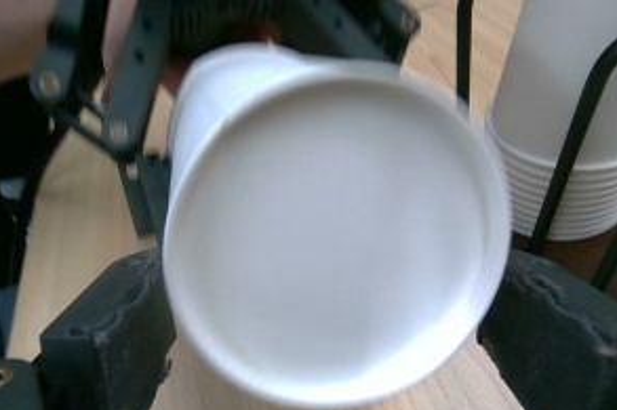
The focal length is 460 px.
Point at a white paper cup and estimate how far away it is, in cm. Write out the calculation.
Position in the image: (337, 234)
Endpoints: (170, 220), (508, 240)
Size in the image = √((508 - 170)² + (240 - 220)²) = 339 px
Physical size ≈ 6.4 cm
Distance = focal length · physical size / size in the image = 460 · 6.4 / 339 = 8.7 cm
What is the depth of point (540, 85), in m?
0.188
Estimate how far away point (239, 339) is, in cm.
9.2
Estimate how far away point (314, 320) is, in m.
0.093
